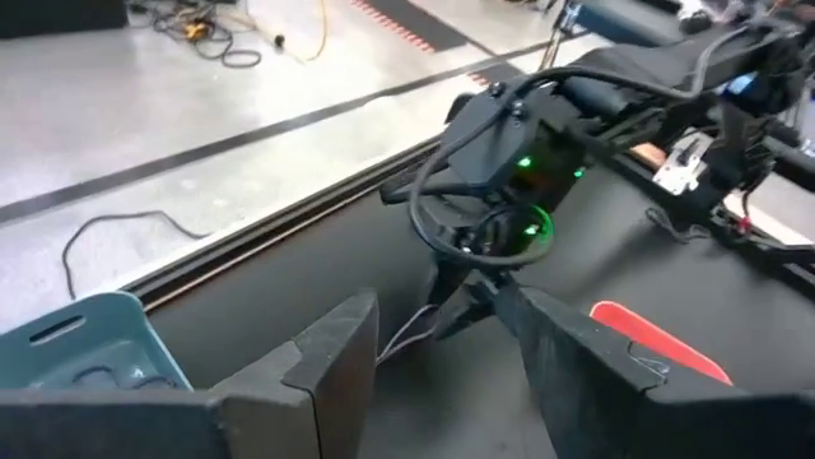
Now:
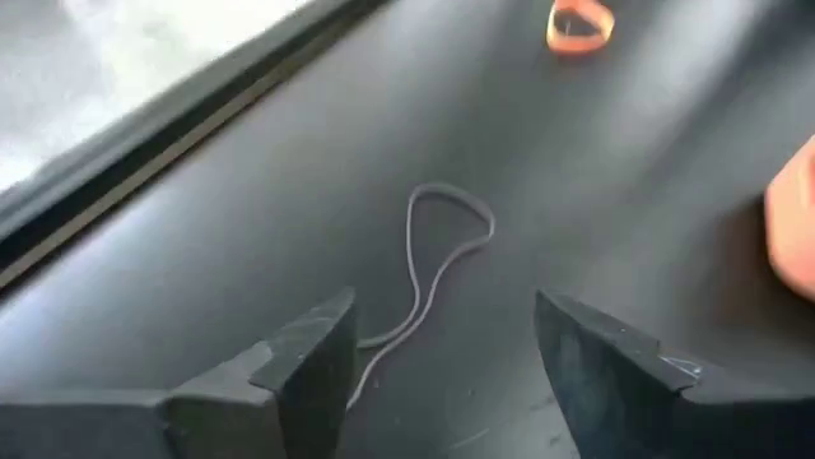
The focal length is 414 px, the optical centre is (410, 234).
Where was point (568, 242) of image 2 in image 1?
[463, 340]
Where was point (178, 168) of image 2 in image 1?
[269, 252]
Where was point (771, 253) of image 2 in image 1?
hidden
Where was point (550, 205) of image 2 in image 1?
hidden
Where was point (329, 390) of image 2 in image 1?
on the gripper
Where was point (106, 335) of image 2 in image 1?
[224, 332]
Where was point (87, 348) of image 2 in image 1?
[214, 336]
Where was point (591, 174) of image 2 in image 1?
hidden
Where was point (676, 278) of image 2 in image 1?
[512, 371]
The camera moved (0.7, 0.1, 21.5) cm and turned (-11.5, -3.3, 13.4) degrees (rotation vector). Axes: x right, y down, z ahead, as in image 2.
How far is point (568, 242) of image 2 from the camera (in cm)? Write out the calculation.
In image 1: (463, 340)
Lens distortion: small
With the camera's turn undone = (463, 340) rotated by (11.5, 3.3, -13.4) degrees = (499, 239)
Parallax in x = 499 - 568 = -69 px
Pixels from centre = 499 - 410 = 89 px
Depth = (focal length · move right - pixels from centre · move ahead) / parallax = (414 · 0.7 - 89 · 21.5) / (-69) = (289.8 - 1913.5) / (-69) = -1623.7 / (-69) = 23.5 cm
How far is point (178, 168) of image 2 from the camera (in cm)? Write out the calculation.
In image 1: (269, 252)
Lens distortion: small
With the camera's turn undone = (269, 252) rotated by (11.5, 3.3, -13.4) degrees = (293, 199)
Parallax in x = 293 - 178 = 115 px
Pixels from centre = 293 - 410 = -117 px
Depth = (focal length · move right - pixels from centre · move ahead) / parallax = (414 · 0.7 - (-117) · 21.5) / 115 = (289.8 - (-2515.5)) / 115 = 2805.3 / 115 = 24.4 cm
